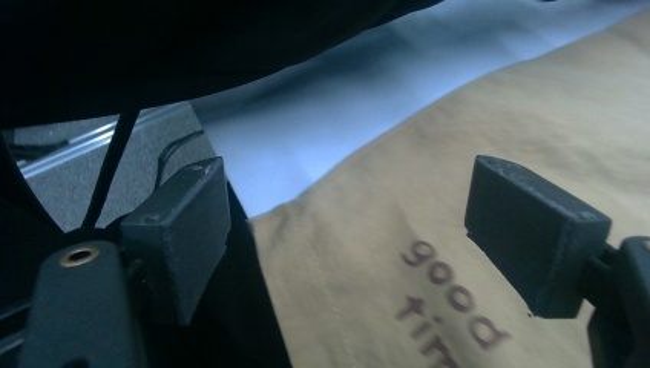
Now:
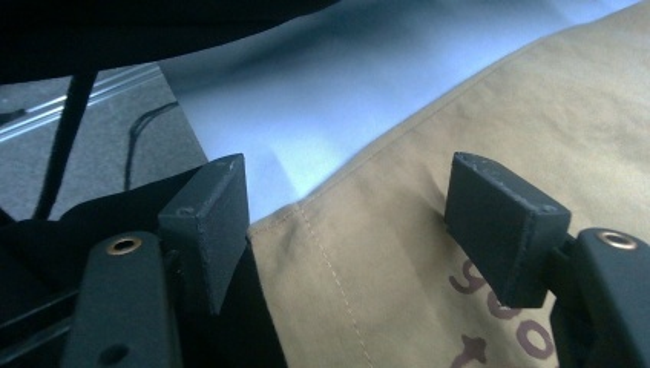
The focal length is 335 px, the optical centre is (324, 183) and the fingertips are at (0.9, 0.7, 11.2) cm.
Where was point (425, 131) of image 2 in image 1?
[390, 146]
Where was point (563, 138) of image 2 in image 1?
[499, 151]
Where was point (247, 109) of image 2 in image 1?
[257, 133]
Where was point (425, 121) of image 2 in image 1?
[391, 139]
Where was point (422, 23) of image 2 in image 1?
[396, 62]
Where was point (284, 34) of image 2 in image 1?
[286, 75]
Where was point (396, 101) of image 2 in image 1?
[366, 126]
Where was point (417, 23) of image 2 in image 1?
[392, 62]
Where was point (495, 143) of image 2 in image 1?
[446, 156]
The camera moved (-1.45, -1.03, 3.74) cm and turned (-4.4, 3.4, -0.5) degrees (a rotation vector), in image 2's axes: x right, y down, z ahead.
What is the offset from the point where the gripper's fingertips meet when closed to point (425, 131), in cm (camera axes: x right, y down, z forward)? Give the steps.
Same point in image 1: (390, 146)
Lens distortion: small
Corrected for the turn = (390, 146) rotated by (4.4, -3.4, 0.5) degrees = (371, 121)
Shift in x = 371 - 425 = -54 px
Pixels from centre = 371 - 324 = 47 px
Depth = (focal length * move right - pixels from centre * move ahead) / shift = (335 * (-1.45) - 47 * 3.74) / (-54) = (-485.75 - 175.78) / (-54) = -661.53 / (-54) = 12.3 cm
Right of the camera = (x - centre x) * depth / focal length = (425 - 324) * 12.3 / 335 = 3.7 cm
Down from the camera = (y - centre y) * depth / focal length = (131 - 183) * 12.3 / 335 = -1.9 cm
From the fingertips = (right, down, depth) - fingertips = (3.7, -1.9, 12.3) - (0.9, 0.7, 11.2) = (2.8, -2.6, 1.1) cm
Between the fingers? no
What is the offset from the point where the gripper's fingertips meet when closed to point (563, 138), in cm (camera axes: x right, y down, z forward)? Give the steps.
Same point in image 1: (499, 151)
Lens distortion: small
Corrected for the turn = (499, 151) rotated by (4.4, -3.4, 0.5) degrees = (476, 128)
Shift in x = 476 - 563 = -87 px
Pixels from centre = 476 - 324 = 152 px
Depth = (focal length * move right - pixels from centre * move ahead) / shift = (335 * (-1.45) - 152 * 3.74) / (-87) = (-485.75 - 568.48) / (-87) = -1054.23 / (-87) = 12.1 cm
Right of the camera = (x - centre x) * depth / focal length = (563 - 324) * 12.1 / 335 = 8.6 cm
Down from the camera = (y - centre y) * depth / focal length = (138 - 183) * 12.1 / 335 = -1.6 cm
From the fingertips = (right, down, depth) - fingertips = (8.6, -1.6, 12.1) - (0.9, 0.7, 11.2) = (7.7, -2.3, 0.9) cm
Between the fingers? no
